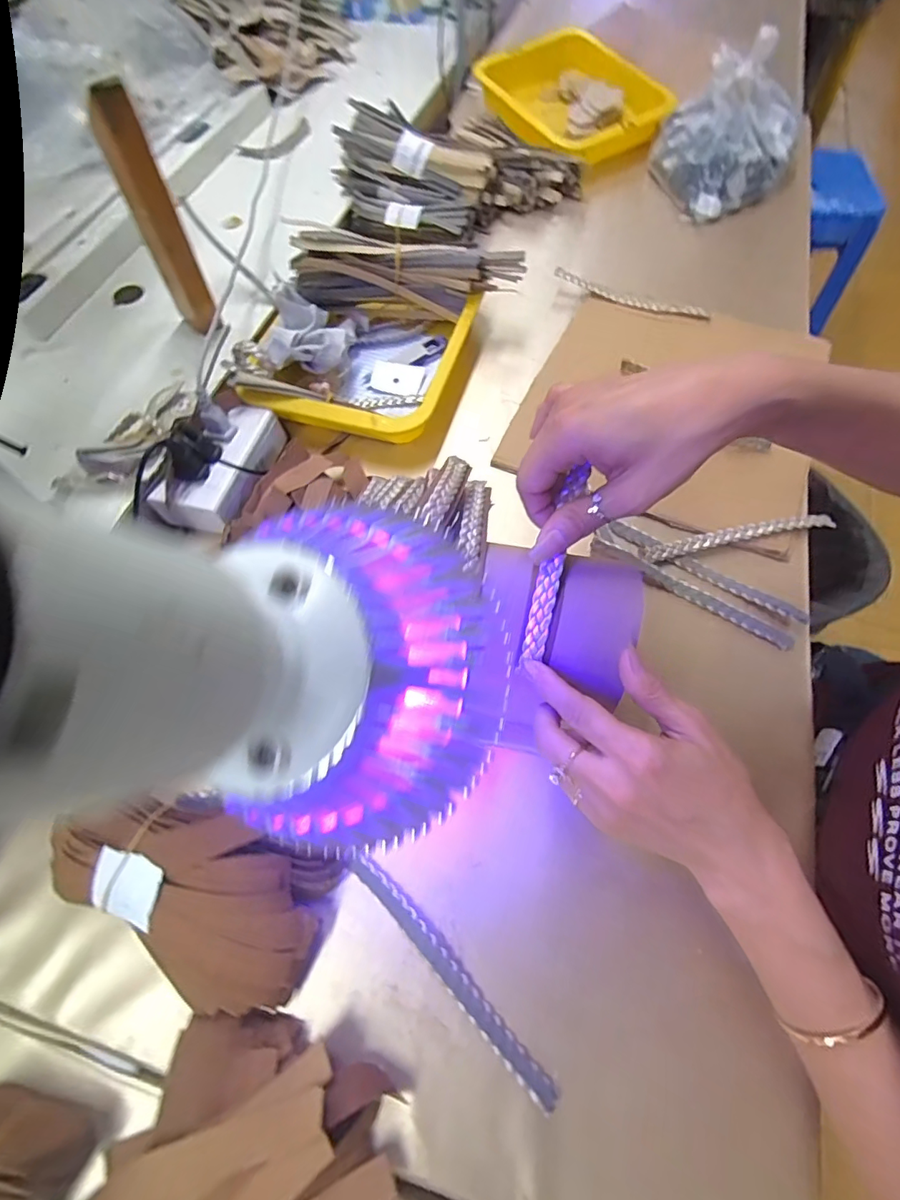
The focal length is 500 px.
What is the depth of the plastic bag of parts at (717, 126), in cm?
61.8
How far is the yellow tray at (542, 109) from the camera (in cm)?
69.5
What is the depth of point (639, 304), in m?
0.543
